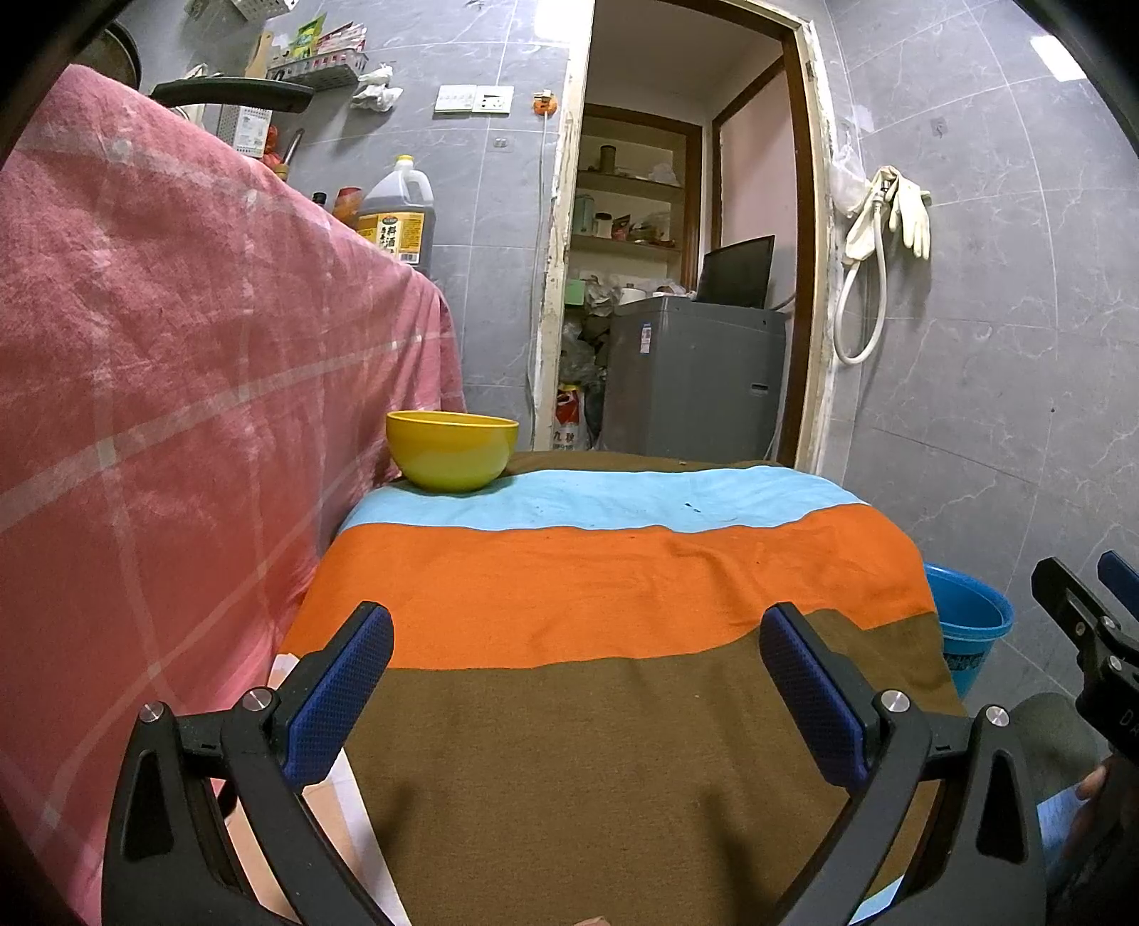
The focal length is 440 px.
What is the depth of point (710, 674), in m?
0.191
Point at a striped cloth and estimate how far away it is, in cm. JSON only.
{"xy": [606, 592], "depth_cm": 25.3}
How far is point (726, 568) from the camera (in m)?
0.265
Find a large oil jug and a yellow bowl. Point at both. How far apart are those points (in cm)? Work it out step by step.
Large oil jug: pixel (396, 218), depth ~ 57.0 cm
Yellow bowl: pixel (453, 451), depth ~ 38.0 cm
Offset across the image ~ 43.4 cm
Depth offset = 57.0 - 38.0 = 19.0 cm
Straight-line distance = sqrt(offset across the image**2 + depth offset**2) = sqrt(43.4**2 + 19.0**2) = 47.4 cm
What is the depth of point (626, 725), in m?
0.161
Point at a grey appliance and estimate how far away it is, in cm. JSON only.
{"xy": [695, 378], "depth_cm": 130.9}
